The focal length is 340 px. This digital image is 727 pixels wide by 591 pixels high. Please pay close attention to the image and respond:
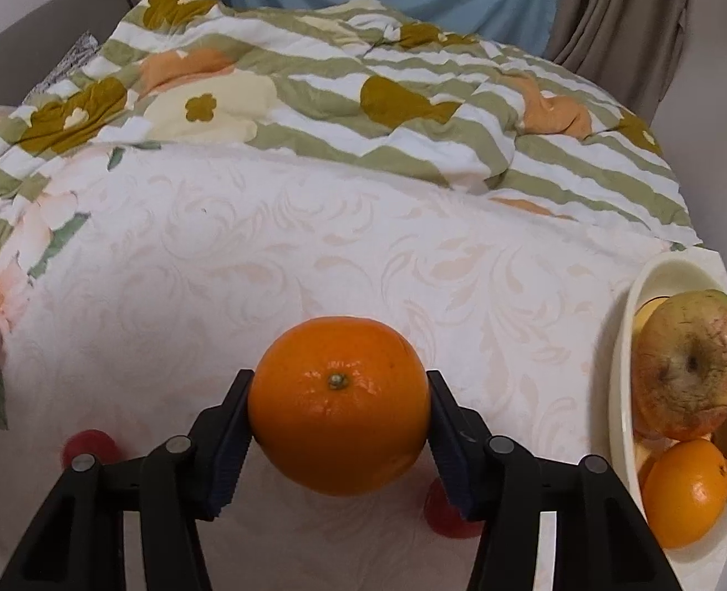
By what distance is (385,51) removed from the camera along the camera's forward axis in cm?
71.5

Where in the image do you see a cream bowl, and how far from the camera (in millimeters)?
(620, 385), 115 millimeters

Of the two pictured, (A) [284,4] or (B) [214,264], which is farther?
(A) [284,4]

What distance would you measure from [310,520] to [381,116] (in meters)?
0.560

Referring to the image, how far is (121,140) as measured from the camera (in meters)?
0.509

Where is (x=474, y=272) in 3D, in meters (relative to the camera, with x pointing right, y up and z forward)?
(0.060, 0.012, 0.177)

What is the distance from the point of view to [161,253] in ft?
0.575

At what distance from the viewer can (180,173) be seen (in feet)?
0.684

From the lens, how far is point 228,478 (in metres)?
0.070

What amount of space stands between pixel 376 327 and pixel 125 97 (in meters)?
0.901

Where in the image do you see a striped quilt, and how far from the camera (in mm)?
(337, 97), 519 mm

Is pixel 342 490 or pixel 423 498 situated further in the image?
pixel 423 498

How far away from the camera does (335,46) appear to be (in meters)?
0.618

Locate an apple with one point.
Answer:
[689, 372]

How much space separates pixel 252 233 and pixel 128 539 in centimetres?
17.6

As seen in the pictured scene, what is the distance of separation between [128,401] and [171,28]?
97.4 cm

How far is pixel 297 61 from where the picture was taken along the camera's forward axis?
0.599 m

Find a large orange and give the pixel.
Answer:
[340, 405]

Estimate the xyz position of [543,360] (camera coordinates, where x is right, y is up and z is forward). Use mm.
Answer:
(92, -33, 155)

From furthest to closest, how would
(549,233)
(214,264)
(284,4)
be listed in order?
(284,4) → (549,233) → (214,264)

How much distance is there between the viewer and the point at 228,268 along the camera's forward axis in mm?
172
